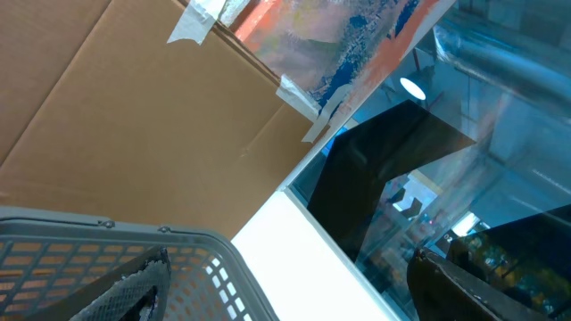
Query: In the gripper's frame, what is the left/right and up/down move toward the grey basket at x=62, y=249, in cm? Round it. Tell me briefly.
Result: It's 31 centimeters left and 21 centimeters down.
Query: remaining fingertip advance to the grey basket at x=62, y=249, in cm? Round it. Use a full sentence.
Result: The gripper's remaining advance to be level with the grey basket is 23 centimeters.
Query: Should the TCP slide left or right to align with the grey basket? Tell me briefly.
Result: The grey basket lies to the gripper's left.
